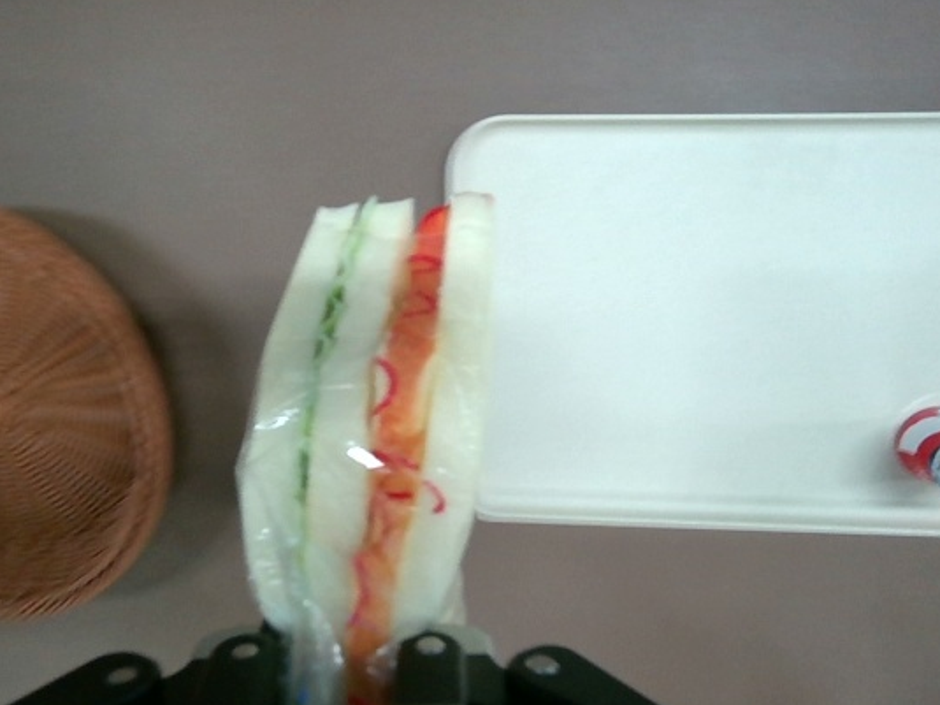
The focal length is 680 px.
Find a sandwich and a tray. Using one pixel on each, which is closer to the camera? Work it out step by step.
Sandwich: at (371, 433), depth ~ 14.6 cm
Tray: at (714, 315), depth ~ 44.2 cm
Compare the depths: 14.6 < 44.2
Answer: sandwich
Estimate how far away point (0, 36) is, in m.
0.444
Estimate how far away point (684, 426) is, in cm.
46.2
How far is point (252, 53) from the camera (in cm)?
43.3
